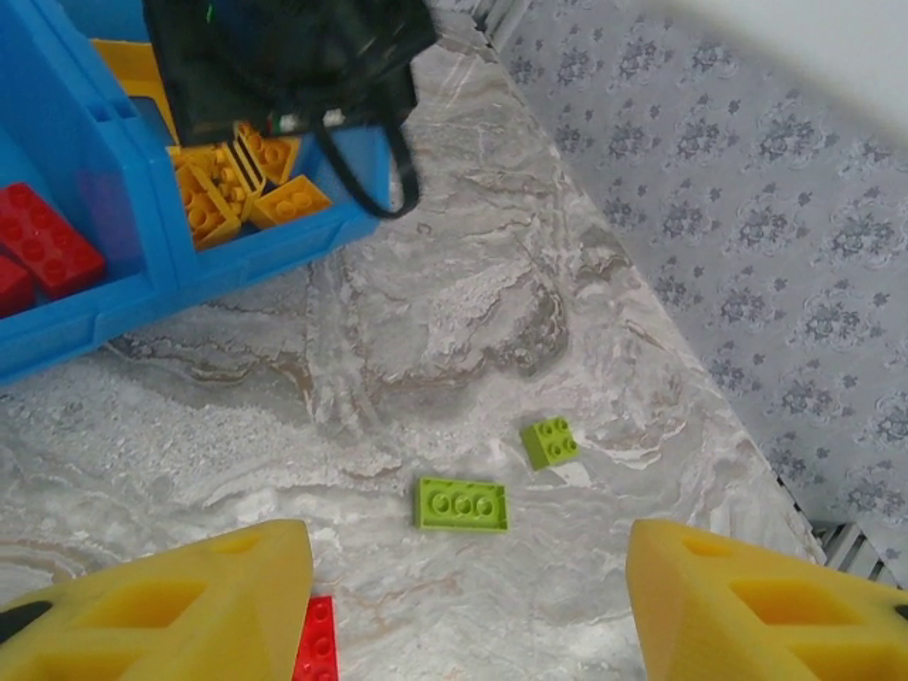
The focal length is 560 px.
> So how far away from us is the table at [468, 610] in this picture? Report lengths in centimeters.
The camera depth at the table is 34.4 cm.
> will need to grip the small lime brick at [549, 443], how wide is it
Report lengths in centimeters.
Edge to edge, the small lime brick at [549, 443] spans 3.6 cm.
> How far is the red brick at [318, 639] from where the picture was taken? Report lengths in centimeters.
From the look of it, the red brick at [318, 639] is 28.0 cm from the camera.
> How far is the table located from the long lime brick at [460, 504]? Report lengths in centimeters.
A string stretched from the table to the long lime brick at [460, 504] would measure 6.4 cm.
